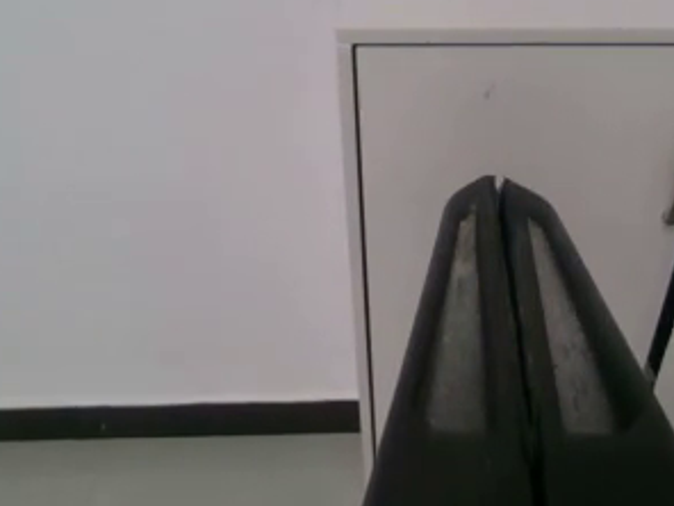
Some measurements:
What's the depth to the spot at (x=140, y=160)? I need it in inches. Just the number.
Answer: 36.5
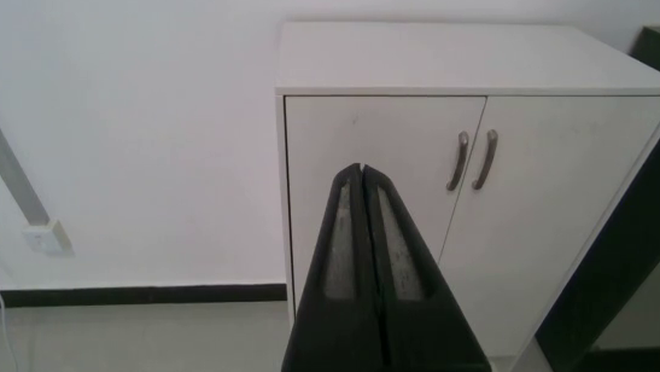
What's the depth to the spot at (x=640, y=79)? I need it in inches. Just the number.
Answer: 21.7
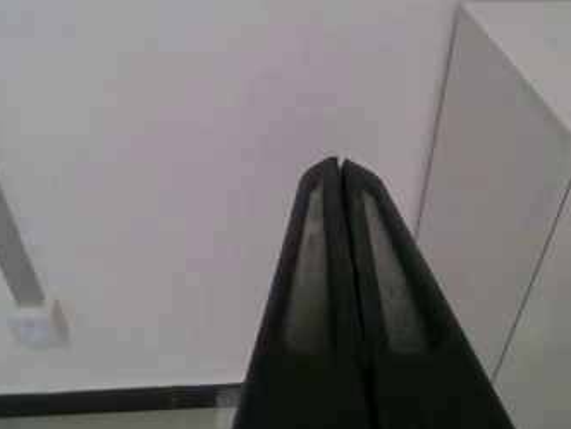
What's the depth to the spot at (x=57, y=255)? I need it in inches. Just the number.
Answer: 34.3
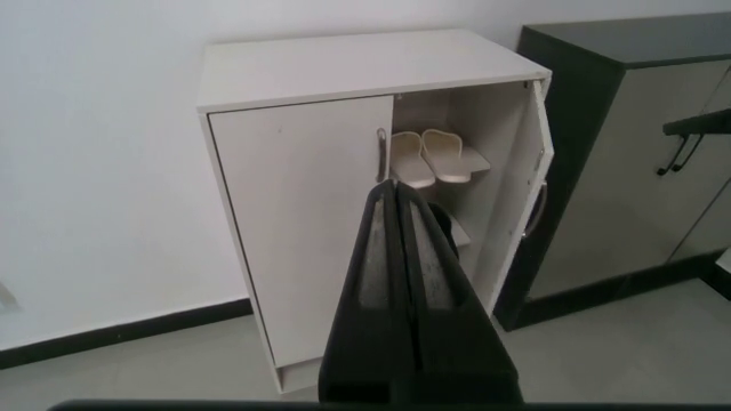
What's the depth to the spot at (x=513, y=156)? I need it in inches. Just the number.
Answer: 28.3
